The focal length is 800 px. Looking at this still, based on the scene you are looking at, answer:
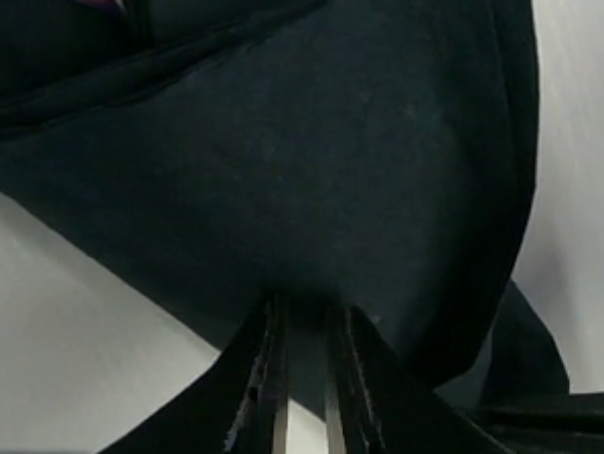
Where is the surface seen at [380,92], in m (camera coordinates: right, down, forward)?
(0.017, -0.029, 0.172)

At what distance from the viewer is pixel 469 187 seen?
7.41 inches

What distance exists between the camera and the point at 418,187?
0.593ft

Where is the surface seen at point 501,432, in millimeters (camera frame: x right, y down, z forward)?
(46, 47, 180)

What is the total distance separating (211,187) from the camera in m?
0.153

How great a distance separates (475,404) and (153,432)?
0.435 feet

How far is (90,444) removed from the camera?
0.547ft

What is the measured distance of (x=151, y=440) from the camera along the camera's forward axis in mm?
86

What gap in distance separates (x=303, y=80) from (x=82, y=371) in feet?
0.245

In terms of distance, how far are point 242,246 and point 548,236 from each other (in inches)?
3.96

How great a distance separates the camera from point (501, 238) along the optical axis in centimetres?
19.5

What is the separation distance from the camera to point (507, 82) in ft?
0.621

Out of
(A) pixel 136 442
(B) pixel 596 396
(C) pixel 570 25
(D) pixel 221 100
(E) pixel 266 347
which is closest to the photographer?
(A) pixel 136 442

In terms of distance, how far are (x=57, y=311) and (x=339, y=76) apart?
7.5 centimetres

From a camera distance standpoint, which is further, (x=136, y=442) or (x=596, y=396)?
(x=596, y=396)

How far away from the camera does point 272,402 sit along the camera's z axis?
0.111 metres

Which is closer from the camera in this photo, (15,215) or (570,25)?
(15,215)

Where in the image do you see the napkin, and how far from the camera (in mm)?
(303, 327), 165 mm
